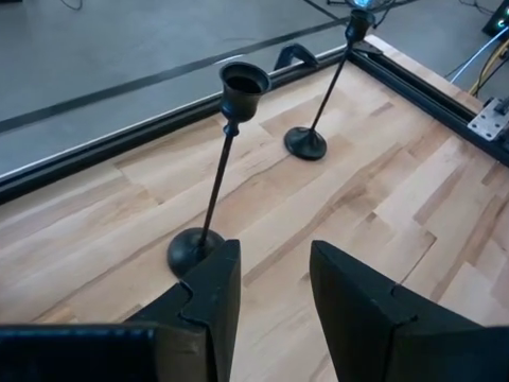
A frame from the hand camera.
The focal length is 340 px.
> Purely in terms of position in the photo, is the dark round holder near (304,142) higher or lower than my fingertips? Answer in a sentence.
The dark round holder near (304,142) is higher in the photo.
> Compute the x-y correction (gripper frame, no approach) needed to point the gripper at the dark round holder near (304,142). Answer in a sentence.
The alignment correction needed for the dark round holder near (304,142) in the gripper's frame is 8.0 cm to the right and 4.6 cm down.
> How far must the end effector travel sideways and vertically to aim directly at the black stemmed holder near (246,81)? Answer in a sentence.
The gripper is lined up with the black stemmed holder near (246,81) once it moves 1.0 cm to the left and 5.0 cm up.
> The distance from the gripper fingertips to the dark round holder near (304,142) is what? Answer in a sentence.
The gap from the gripper tips to the dark round holder near (304,142) is around 44.0 cm.
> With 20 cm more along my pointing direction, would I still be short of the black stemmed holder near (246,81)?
Nope
